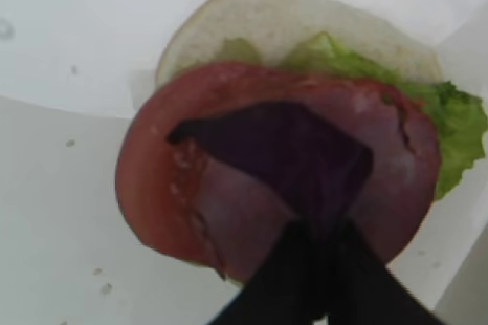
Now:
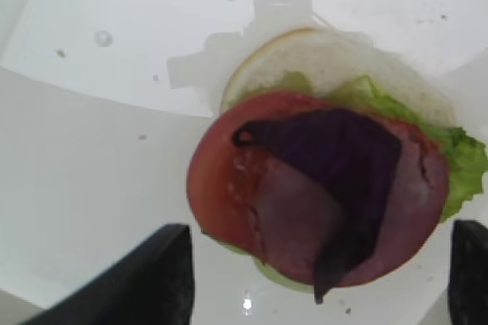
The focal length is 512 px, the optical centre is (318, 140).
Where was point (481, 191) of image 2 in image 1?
[482, 155]
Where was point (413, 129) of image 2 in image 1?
[387, 89]
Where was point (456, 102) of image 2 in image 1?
[440, 54]
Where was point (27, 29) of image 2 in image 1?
out of view
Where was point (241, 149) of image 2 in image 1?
[177, 145]
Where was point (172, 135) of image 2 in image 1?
[106, 136]
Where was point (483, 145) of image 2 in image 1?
[478, 99]
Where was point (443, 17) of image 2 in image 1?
out of view
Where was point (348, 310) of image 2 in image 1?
hidden
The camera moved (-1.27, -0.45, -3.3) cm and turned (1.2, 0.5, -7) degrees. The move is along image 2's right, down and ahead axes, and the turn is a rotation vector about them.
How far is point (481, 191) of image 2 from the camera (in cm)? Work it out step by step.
Same point in image 1: (482, 155)
Lens distortion: small
With the camera's turn undone = (482, 155) rotated by (-1.2, -0.5, 7) degrees = (474, 185)
Parallax in x = 474 - 481 = -7 px, too small to triangulate
Depth ~ 19.2 cm
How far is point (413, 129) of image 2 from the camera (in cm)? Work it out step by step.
Same point in image 1: (387, 89)
Lens distortion: small
With the camera's turn undone = (387, 89) rotated by (-1.2, -0.5, 7) degrees = (387, 108)
Parallax in x = 387 - 413 = -26 px
Pixels from centre = 387 - 318 = 69 px
Depth = (focal length * move right - pixels from centre * move ahead) / parallax = (512 * (-1.27) - 69 * (-3.3)) / (-26) = (-650.24 - (-227.7)) / (-26) = -422.54 / (-26) = 16.3 cm
